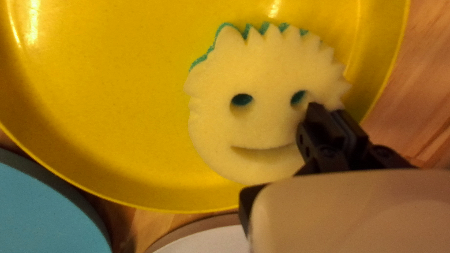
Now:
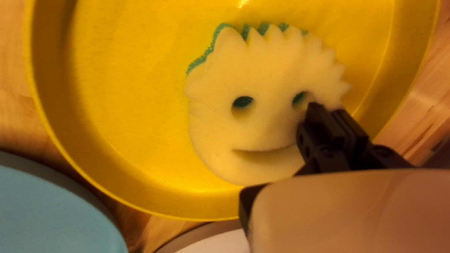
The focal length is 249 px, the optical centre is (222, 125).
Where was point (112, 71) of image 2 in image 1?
[59, 57]
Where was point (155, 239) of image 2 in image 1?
[146, 235]
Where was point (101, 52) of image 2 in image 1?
[45, 38]
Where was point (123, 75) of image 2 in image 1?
[70, 60]
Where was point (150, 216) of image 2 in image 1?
[135, 210]
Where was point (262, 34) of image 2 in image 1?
moved
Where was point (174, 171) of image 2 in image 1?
[146, 161]
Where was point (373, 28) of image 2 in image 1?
out of view
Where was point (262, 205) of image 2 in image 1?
on the gripper
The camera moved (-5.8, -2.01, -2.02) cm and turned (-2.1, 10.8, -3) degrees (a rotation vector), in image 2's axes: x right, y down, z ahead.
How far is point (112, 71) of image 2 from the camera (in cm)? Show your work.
Same point in image 1: (59, 57)
Lens distortion: small
With the camera's turn undone = (59, 57) rotated by (2.1, -10.8, 3) degrees = (-16, 24)
Disparity in x = -16 - 112 = -128 px
Pixels from centre = -16 - 222 = -238 px
Depth = (focal length * move right - pixels from centre * move ahead) / disparity = (249 * (-5.8) - (-238) * (-2.02)) / (-128) = (-1444.2 - 480.76) / (-128) = -1924.96 / (-128) = 15.0 cm
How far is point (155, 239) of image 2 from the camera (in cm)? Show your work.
Same point in image 1: (146, 235)
Lens distortion: small
With the camera's turn undone = (146, 235) rotated by (2.1, -10.8, 3) degrees = (87, 227)
Disparity in x = 87 - 155 = -68 px
Pixels from centre = 87 - 222 = -135 px
Depth = (focal length * move right - pixels from centre * move ahead) / disparity = (249 * (-5.8) - (-135) * (-2.02)) / (-68) = (-1444.2 - 272.7) / (-68) = -1716.9 / (-68) = 25.2 cm
